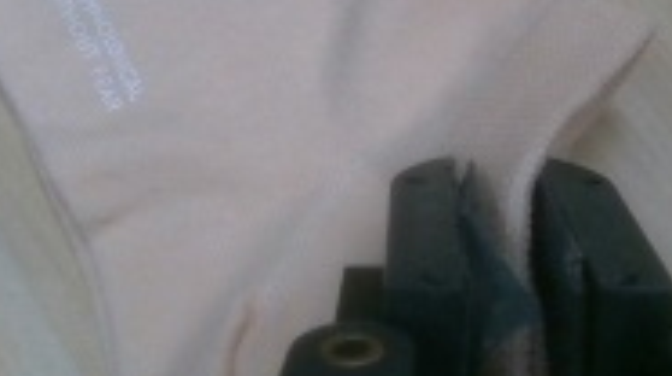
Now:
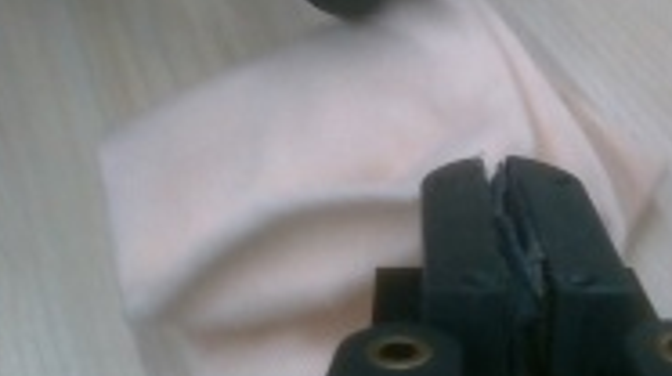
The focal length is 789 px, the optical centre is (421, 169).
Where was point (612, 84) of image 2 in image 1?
out of view
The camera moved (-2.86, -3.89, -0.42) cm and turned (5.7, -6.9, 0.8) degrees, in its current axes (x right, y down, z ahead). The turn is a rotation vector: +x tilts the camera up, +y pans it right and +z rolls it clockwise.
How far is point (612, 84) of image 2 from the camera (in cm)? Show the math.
Match in image 1: out of view, so can't triangulate
Estimated depth ≈ 17.3 cm
